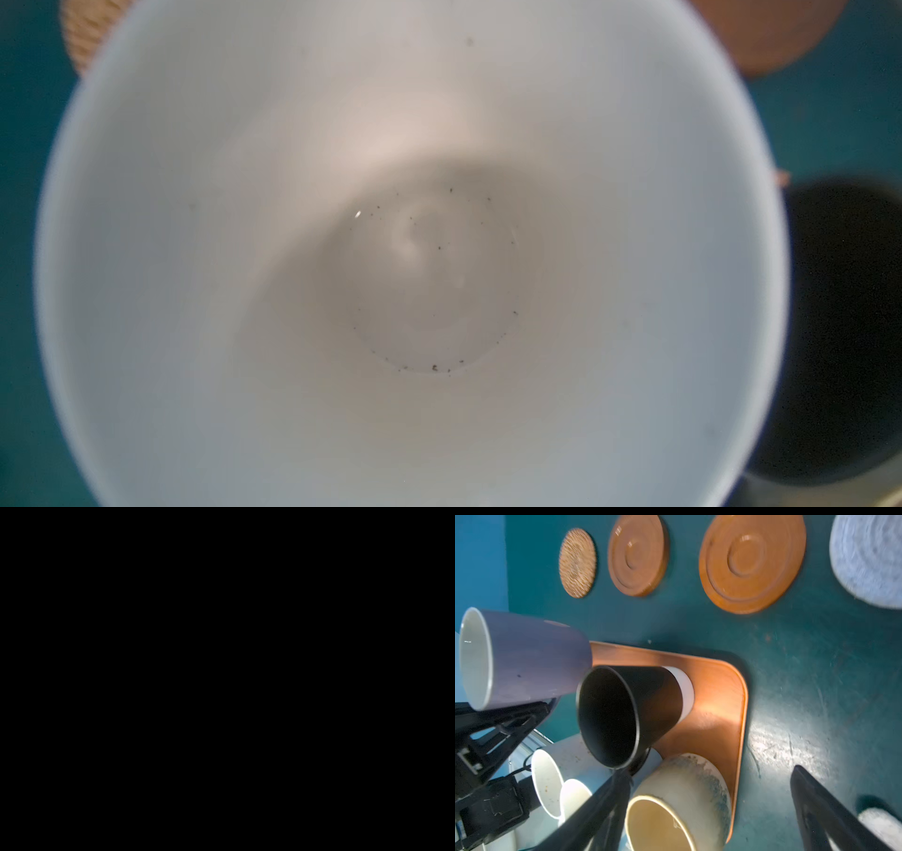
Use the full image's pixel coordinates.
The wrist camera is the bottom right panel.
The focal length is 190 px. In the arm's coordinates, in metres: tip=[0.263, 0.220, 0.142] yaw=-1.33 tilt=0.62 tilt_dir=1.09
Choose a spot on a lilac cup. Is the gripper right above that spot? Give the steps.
Lilac cup: at (523, 657)
Going straight down, the gripper lands at: (759, 710)
Gap right in the image ≈ -0.186 m
Gap up in the image ≈ 0.056 m
Image right, in the arm's axes = (cos(yaw), sin(yaw)) = (cos(-1.33), sin(-1.33)) = (0.238, -0.971)
Image up, in the arm's axes = (-sin(yaw), cos(yaw)) = (0.971, 0.238)
Move = gap right × image right + gap up × image up = -0.186 × (0.238, -0.971) + 0.056 × (0.971, 0.238) = (0.010, 0.194) m
New position = tip + move = (0.263, 0.220) + (0.010, 0.194) = (0.273, 0.414) m
Distance to move = √(0.010² + 0.194²) = 0.194 m
Lined up (within 0.02 m)? 0.194 ≥ 0.02, so no
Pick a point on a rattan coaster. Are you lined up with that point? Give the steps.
Rattan coaster: at (577, 563)
Going straight down, the gripper lands at: (759, 710)
Gap right in the image ≈ -0.315 m
Gap up in the image ≈ 0.209 m
Image right, in the arm's axes = (cos(yaw), sin(yaw)) = (cos(-1.33), sin(-1.33)) = (0.238, -0.971)
Image up, in the arm's axes = (-sin(yaw), cos(yaw)) = (0.971, 0.238)
Move = gap right × image right + gap up × image up = -0.315 × (0.238, -0.971) + 0.209 × (0.971, 0.238) = (0.128, 0.356) m
New position = tip + move = (0.263, 0.220) + (0.128, 0.356) = (0.391, 0.576) m
Distance to move = √(0.128² + 0.356²) = 0.378 m
Lined up (within 0.02 m)? 0.378 ≥ 0.02, so no
